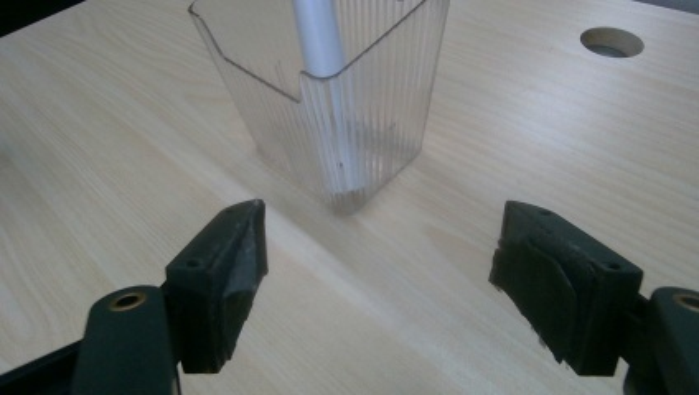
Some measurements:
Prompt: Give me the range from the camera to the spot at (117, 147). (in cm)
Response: The depth is 28.5 cm.

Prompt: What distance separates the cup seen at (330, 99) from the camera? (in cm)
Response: 14.8 cm, roughly.

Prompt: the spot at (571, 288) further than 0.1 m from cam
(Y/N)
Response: N

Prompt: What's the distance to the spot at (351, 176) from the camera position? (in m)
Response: The depth is 0.199 m.

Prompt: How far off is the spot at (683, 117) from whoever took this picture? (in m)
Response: I'd estimate 0.254 m.

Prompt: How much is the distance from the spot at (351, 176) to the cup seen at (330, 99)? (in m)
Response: About 0.059 m.

